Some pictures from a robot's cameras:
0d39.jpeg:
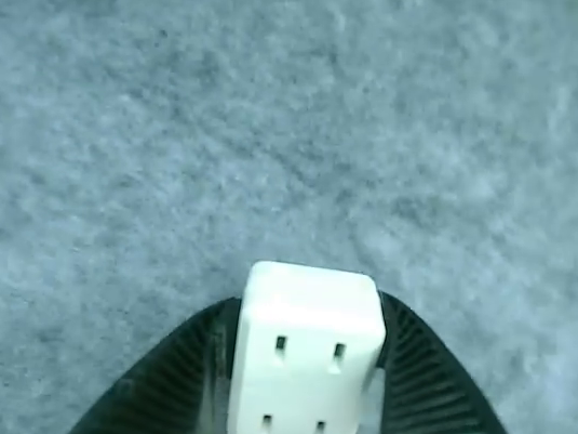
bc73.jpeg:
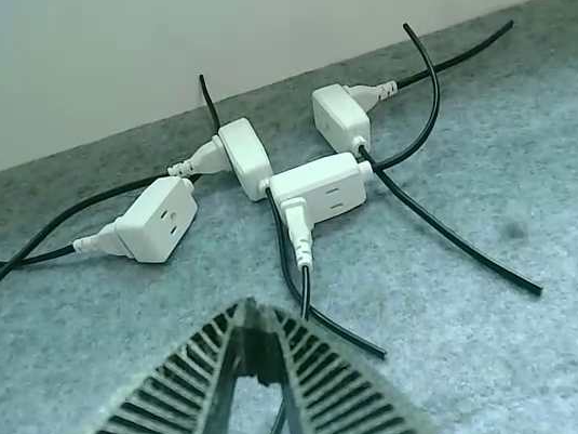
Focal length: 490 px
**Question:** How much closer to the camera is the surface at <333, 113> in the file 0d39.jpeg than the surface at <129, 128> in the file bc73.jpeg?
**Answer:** 41.1 cm

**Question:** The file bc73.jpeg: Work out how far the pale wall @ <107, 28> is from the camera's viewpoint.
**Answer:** 46.7 cm

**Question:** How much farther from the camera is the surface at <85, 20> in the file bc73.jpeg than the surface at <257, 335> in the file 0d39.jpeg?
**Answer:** 35.3 cm

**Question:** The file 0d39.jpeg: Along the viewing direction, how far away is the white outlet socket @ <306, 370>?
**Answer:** 10.8 cm

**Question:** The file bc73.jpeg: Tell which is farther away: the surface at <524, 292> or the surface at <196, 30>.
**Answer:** The surface at <196, 30>

